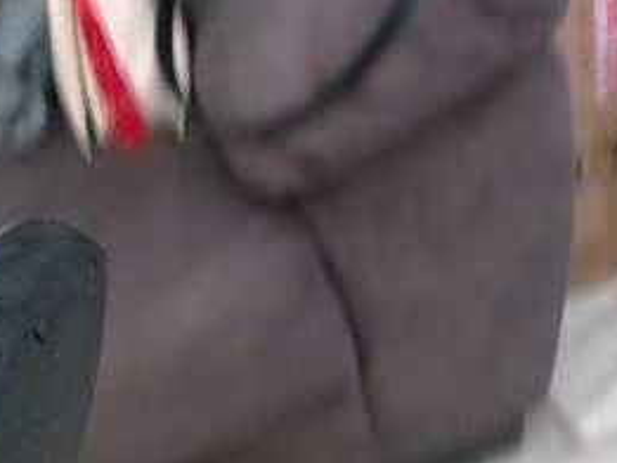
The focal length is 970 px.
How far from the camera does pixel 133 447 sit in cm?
78.5

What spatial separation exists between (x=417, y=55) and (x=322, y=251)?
193 mm

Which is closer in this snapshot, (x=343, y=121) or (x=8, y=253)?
(x=8, y=253)

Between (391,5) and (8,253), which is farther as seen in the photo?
(391,5)

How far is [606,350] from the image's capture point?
109.6cm

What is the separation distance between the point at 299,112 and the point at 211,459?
36.0 cm

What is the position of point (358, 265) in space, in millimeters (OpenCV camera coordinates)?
(40, 29, 791)

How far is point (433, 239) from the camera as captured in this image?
0.797 m

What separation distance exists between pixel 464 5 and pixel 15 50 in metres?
0.427

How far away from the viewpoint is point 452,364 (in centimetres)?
87.9

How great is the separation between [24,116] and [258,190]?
25.8cm

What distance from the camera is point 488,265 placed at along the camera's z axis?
82.9 centimetres

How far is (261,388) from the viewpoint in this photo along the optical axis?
79.5 cm

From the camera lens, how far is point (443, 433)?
93.1 centimetres

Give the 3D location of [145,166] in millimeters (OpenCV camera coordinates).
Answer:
(-134, -53, 780)

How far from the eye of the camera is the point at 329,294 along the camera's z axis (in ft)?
2.580

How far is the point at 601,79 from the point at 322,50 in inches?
18.32

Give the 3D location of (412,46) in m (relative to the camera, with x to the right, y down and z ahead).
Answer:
(0.071, -0.127, 0.650)

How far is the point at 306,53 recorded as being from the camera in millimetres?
664

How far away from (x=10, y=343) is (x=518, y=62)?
2.200 feet
